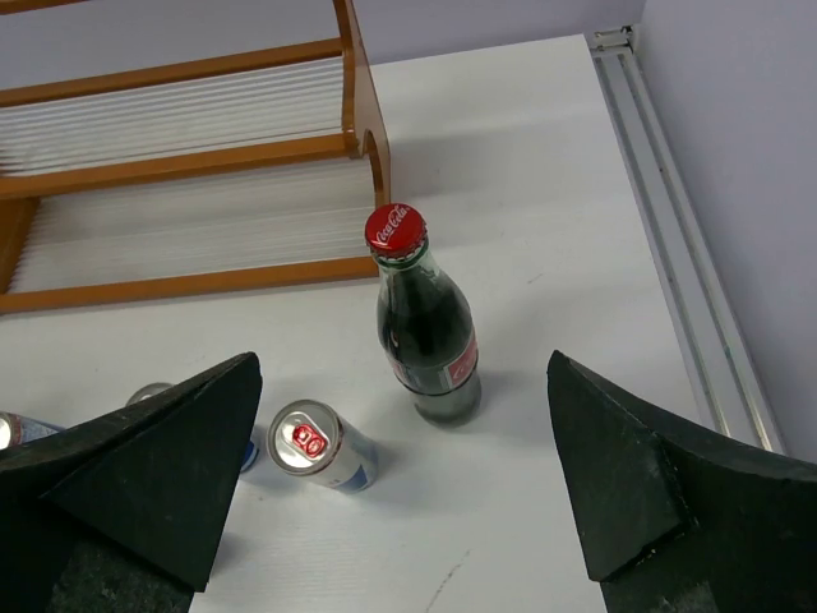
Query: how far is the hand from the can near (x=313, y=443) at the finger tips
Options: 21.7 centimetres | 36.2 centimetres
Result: 21.7 centimetres
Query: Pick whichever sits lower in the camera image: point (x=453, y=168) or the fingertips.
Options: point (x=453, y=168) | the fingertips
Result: the fingertips
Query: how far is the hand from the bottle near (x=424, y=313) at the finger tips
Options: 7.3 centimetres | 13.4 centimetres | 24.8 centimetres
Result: 13.4 centimetres
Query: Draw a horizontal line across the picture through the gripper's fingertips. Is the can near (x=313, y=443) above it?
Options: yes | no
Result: no
